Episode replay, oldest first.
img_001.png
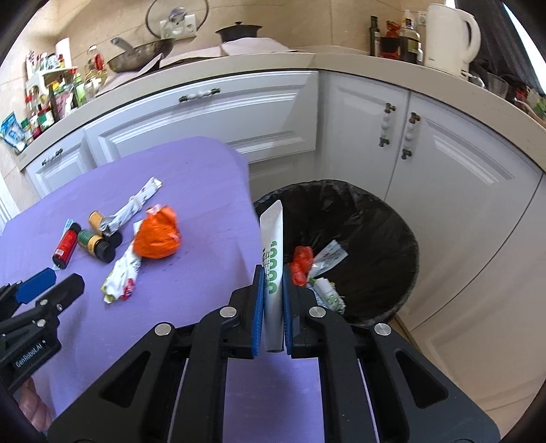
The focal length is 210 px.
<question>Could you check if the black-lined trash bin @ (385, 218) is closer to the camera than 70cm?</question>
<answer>yes</answer>
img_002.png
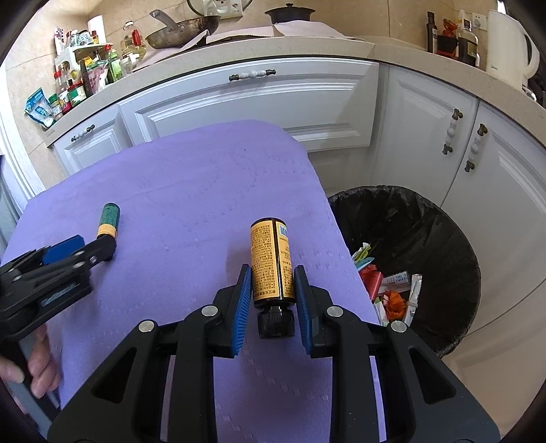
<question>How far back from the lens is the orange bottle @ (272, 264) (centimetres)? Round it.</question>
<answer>roughly 11cm</answer>
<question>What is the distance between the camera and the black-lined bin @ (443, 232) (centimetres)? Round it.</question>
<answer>roughly 25cm</answer>
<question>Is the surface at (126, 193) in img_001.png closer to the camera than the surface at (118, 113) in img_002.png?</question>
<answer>yes</answer>
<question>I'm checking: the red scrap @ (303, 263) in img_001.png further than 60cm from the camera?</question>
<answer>no</answer>
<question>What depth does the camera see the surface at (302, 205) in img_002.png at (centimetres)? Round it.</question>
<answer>roughly 18cm</answer>
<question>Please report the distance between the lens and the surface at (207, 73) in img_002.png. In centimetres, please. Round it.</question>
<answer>roughly 42cm</answer>
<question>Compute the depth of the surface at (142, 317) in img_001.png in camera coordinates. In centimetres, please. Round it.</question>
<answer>roughly 13cm</answer>
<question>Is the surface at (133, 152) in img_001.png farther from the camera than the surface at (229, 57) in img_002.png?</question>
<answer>yes</answer>
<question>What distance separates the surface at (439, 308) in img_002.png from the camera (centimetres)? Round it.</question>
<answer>roughly 21cm</answer>
